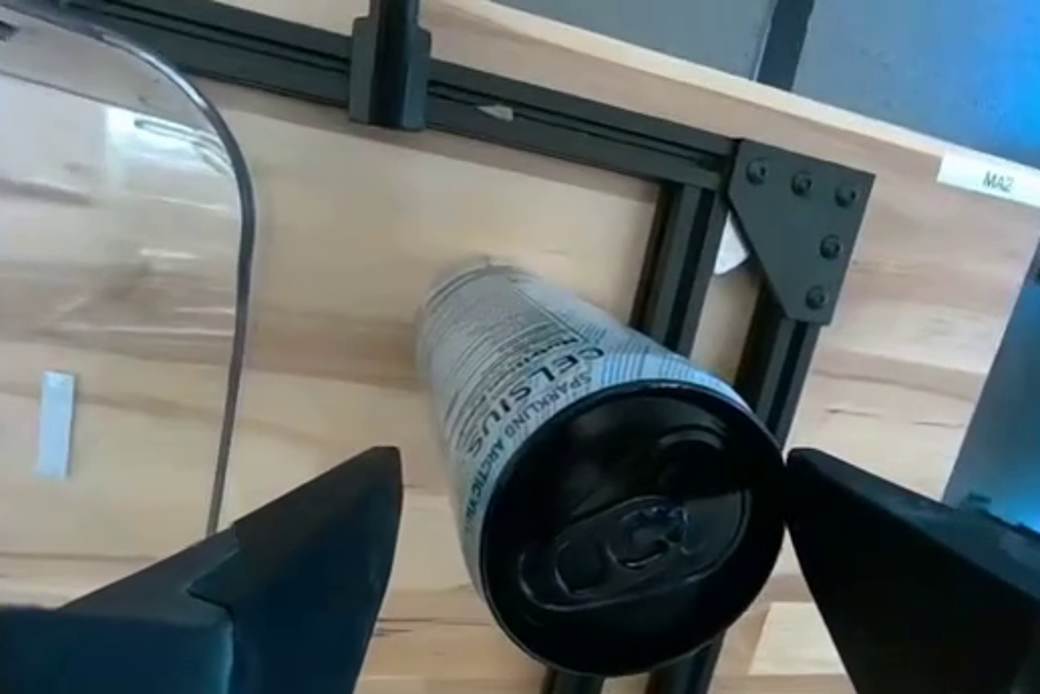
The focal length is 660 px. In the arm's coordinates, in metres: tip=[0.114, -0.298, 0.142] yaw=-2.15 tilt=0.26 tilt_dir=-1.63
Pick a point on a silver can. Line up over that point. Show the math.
Silver can: at (584, 473)
Going straight down, the gripper lands at: (596, 475)
Gap right in the picture: about -0.004 m
Gap up in the picture: about 0.003 m
Picture right, in the arm's axes = (cos(yaw), sin(yaw)) = (cos(-2.15), sin(-2.15)) = (-0.547, -0.837)
Picture up, in the arm's axes = (-sin(yaw), cos(yaw)) = (0.837, -0.547)
Move = gap right * picture right + gap up * picture up = -0.004 * (-0.547, -0.837) + 0.003 * (0.837, -0.547) = (0.005, 0.002) m
Target = tip + move = (0.114, -0.298) + (0.005, 0.002) = (0.119, -0.296) m
Length of the move = sqrt(0.005^2 + 0.002^2) = 0.005 m
Lined up already (within 0.02 m)? 0.005 < 0.02, so yes
